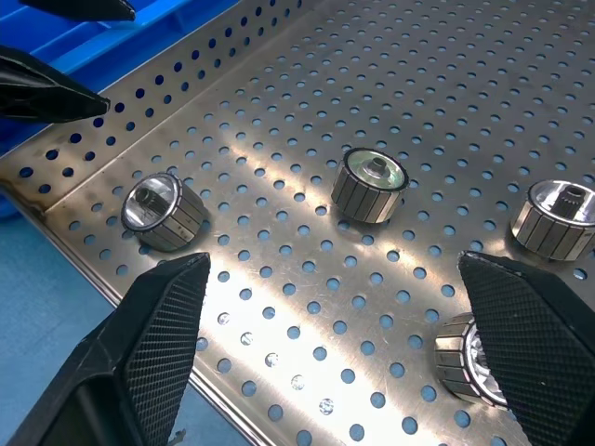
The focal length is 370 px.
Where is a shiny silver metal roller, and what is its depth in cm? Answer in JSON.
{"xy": [164, 213], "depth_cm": 19.6}
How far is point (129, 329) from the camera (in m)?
0.064
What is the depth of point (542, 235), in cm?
19.1
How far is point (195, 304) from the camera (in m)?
0.091
